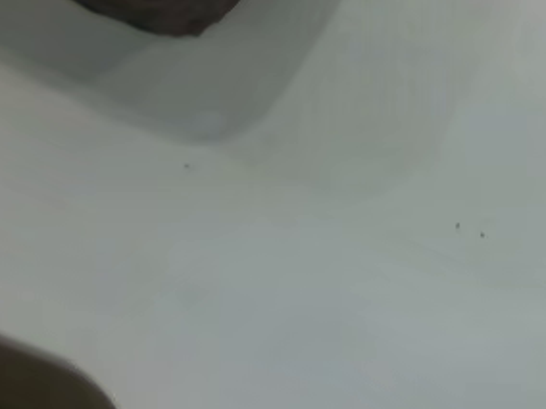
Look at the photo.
Quick one: depth of the surface at <197, 48>? A rough figure will do. -> 47 cm
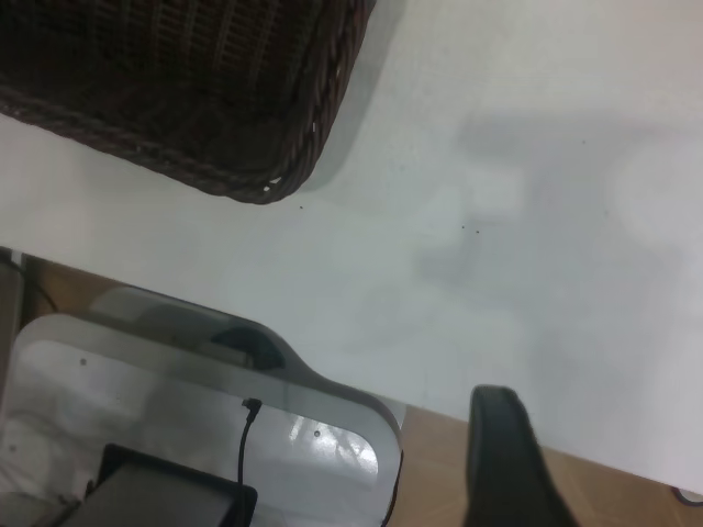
Quick one: depth of the surface at <270, 114>? A rough figure will do. -> 42 cm
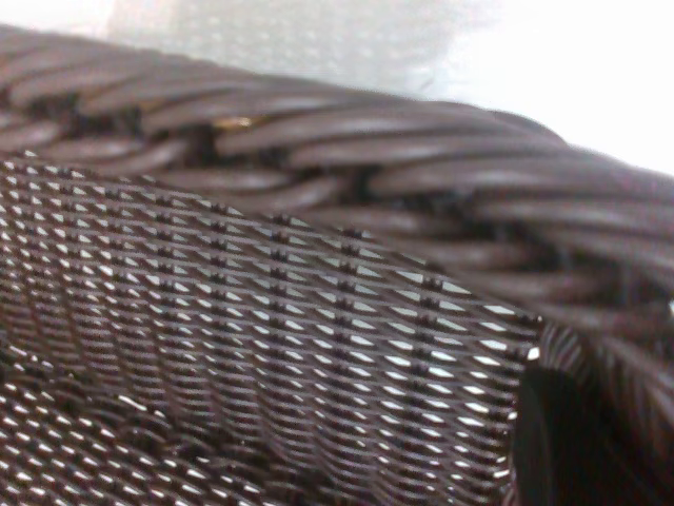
Quick one: depth of the surface at <340, 51>? A rough figure will do. -> 24 cm
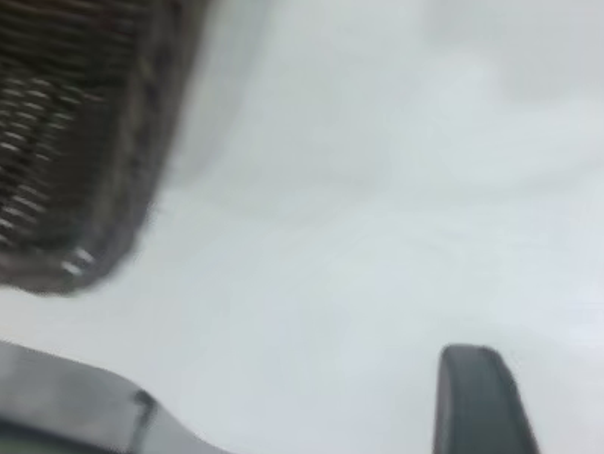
Quick one: depth of the surface at <404, 376>? A rough figure will do. -> 39 cm
